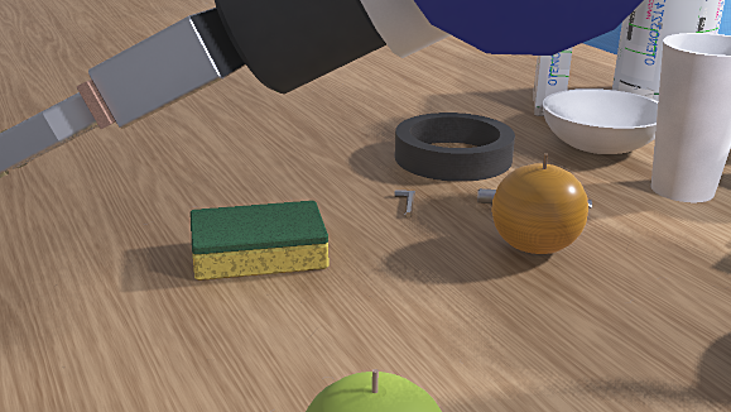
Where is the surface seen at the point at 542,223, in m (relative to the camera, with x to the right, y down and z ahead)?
(0.111, 0.011, 0.524)

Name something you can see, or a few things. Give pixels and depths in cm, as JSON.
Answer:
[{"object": "cup", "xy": [700, 110], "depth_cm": 59.9}, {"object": "sponge", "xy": [258, 240], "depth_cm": 51.5}, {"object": "bowl", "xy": [602, 114], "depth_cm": 77.5}]

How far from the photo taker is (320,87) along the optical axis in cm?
89.1

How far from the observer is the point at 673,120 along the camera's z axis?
61.4cm

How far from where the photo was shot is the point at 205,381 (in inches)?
16.77

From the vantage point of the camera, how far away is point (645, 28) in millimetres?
741

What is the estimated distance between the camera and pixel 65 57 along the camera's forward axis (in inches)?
39.09

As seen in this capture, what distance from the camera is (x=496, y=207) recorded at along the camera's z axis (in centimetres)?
54.5

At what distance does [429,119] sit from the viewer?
0.732 meters

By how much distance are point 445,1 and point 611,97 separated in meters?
0.512

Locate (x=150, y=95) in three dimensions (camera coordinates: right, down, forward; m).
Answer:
(-0.084, -0.043, 0.324)

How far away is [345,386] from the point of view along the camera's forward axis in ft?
1.087
